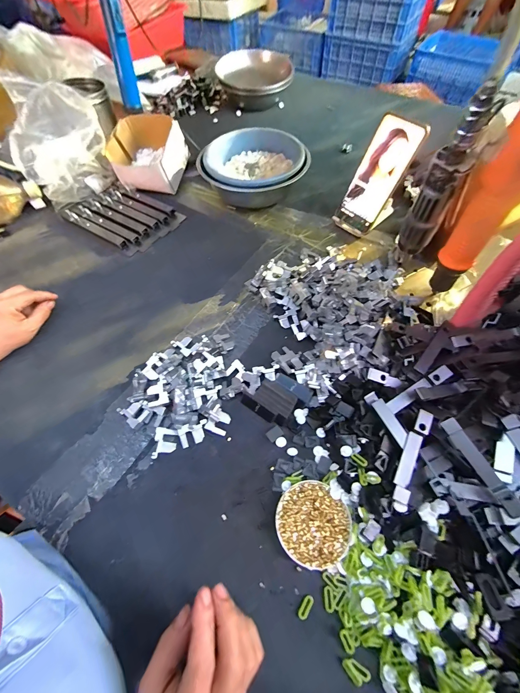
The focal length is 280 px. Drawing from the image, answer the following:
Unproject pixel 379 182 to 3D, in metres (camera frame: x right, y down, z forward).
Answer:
(0.200, -0.274, 0.461)

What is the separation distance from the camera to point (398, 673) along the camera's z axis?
233 millimetres

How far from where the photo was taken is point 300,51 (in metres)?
1.95

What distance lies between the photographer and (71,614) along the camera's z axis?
0.747 ft

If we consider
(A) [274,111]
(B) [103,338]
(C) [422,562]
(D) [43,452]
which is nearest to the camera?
(C) [422,562]

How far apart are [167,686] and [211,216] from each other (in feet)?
2.11

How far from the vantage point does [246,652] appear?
0.665ft

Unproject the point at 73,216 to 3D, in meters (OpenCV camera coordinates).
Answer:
(-0.374, -0.262, 0.554)

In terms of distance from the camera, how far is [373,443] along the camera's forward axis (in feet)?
1.02

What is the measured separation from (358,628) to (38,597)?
0.900 feet

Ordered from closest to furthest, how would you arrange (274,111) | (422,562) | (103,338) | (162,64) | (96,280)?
(422,562) → (103,338) → (96,280) → (274,111) → (162,64)

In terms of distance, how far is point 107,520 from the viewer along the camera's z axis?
0.990 ft

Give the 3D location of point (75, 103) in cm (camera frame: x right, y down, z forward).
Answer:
(-31.6, -41.6, 47.2)

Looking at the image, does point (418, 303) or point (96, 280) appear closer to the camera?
point (418, 303)

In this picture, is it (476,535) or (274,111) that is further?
(274,111)

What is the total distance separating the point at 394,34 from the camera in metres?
1.67

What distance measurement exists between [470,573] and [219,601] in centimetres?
23.2

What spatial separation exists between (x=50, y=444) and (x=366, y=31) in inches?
105.24

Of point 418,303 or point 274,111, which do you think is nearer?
point 418,303

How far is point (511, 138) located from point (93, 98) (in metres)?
0.81

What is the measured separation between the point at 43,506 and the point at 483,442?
19.38 inches

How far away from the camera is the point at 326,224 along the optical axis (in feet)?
1.80

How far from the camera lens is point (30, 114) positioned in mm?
495
